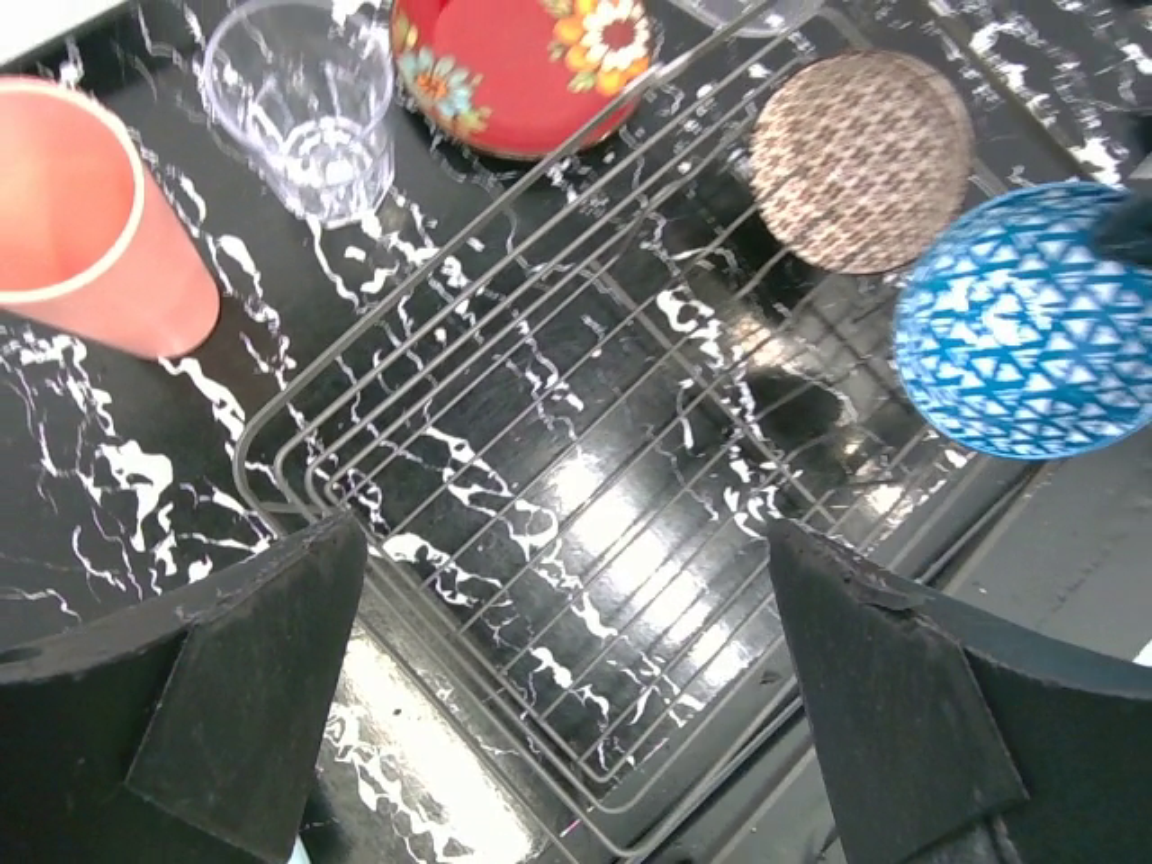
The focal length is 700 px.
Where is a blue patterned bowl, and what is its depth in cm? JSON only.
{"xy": [1021, 328], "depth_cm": 33.8}
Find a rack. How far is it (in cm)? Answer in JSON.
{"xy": [566, 432], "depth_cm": 40.5}
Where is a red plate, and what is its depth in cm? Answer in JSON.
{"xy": [510, 76], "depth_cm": 42.7}
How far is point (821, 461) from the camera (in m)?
0.426
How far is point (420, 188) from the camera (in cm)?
41.4
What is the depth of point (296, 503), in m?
0.375
